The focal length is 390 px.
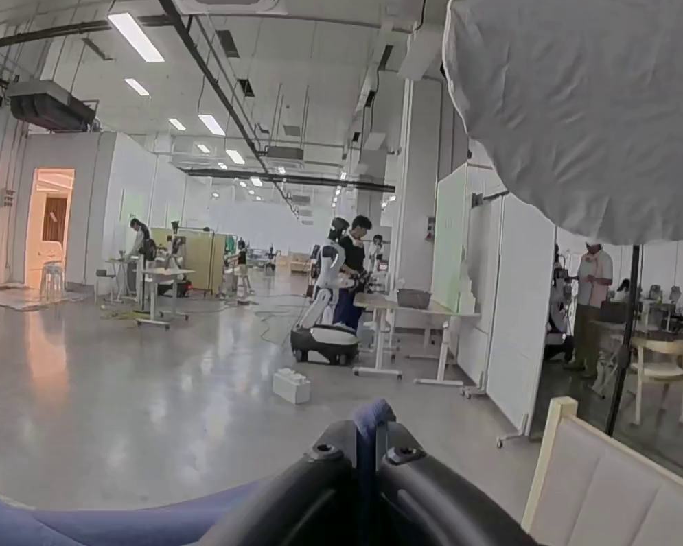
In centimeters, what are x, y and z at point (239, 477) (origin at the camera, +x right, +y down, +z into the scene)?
(-54.1, 106.5, 182.1)

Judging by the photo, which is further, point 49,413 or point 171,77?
point 171,77

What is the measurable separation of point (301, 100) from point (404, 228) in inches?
153.85

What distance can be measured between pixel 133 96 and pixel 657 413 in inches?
377.34

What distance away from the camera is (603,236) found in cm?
80.6

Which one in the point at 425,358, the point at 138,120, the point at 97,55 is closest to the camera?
the point at 425,358

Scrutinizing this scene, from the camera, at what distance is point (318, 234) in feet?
24.889

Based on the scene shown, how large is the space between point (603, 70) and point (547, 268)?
189.5 cm

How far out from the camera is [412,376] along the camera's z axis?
149.54 inches

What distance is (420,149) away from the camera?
573.6 centimetres

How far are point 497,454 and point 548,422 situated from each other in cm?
165.9

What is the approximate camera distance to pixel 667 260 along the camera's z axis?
6.354 meters

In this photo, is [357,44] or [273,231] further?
[273,231]

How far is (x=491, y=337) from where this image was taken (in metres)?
3.154

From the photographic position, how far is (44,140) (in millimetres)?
5798

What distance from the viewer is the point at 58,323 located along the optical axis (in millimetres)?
4243

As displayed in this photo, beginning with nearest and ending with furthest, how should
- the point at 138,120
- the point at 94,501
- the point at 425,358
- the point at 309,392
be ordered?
the point at 94,501 → the point at 309,392 → the point at 425,358 → the point at 138,120

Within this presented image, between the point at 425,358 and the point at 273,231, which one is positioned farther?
the point at 273,231

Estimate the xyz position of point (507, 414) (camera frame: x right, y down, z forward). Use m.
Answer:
(1.222, 1.068, 2.609)

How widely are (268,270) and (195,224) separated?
1.703 meters

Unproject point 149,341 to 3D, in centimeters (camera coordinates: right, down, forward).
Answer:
(-224.3, 79.9, 417.1)

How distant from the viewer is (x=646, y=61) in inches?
19.89

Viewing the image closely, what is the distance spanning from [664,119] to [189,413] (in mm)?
2922
